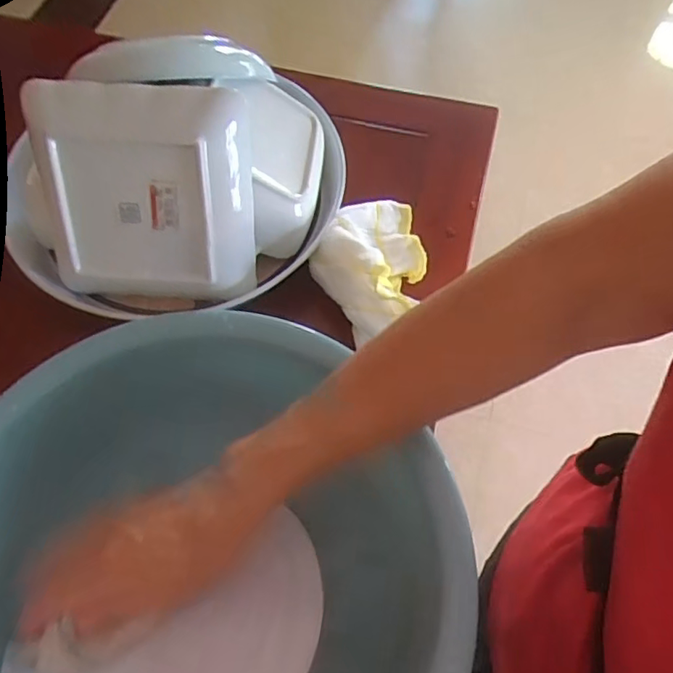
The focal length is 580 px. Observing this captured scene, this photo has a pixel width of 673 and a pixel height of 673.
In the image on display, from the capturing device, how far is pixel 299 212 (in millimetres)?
503

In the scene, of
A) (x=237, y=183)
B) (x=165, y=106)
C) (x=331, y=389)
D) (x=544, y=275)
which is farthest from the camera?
(x=237, y=183)

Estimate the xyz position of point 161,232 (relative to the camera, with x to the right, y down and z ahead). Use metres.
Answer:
(-0.136, -0.081, 0.447)

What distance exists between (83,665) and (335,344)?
9.26 inches

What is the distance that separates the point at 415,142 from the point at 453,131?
0.142 feet

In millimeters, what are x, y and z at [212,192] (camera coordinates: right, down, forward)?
(-94, -109, 435)

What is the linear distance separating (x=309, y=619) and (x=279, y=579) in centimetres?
3.0

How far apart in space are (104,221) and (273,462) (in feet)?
0.818

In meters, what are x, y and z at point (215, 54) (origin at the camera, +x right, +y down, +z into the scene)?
(-0.101, -0.235, 0.479)

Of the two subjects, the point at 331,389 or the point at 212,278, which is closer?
the point at 331,389

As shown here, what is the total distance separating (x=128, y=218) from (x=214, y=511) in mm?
243

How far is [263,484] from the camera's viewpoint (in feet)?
1.047

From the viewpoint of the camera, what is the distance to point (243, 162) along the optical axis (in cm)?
45.1

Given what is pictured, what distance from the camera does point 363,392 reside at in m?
0.306

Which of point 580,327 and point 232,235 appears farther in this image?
point 232,235

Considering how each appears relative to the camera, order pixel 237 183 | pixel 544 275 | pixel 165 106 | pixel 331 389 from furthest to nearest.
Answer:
pixel 237 183, pixel 165 106, pixel 331 389, pixel 544 275

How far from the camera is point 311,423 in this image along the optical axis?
31.3cm

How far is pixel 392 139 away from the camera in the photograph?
61.5 cm

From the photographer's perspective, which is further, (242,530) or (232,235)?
(232,235)

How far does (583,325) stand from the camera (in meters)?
0.280

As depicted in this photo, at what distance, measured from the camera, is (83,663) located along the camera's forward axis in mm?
323

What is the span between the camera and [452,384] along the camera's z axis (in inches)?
11.74
